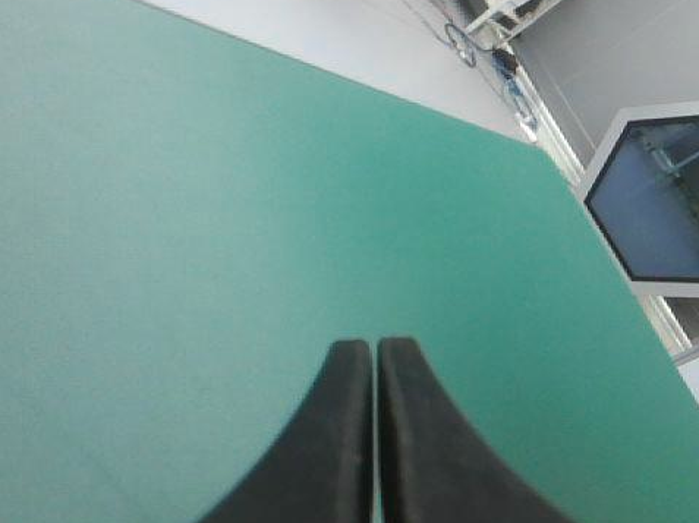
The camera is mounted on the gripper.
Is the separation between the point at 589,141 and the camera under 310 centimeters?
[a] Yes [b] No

[b]

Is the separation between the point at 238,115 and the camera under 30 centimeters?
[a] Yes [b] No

[b]

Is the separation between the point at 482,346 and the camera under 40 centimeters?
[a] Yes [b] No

[b]

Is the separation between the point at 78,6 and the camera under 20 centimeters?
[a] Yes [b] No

[b]

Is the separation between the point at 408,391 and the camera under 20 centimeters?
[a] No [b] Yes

[b]

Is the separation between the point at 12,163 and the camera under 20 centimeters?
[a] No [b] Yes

[a]

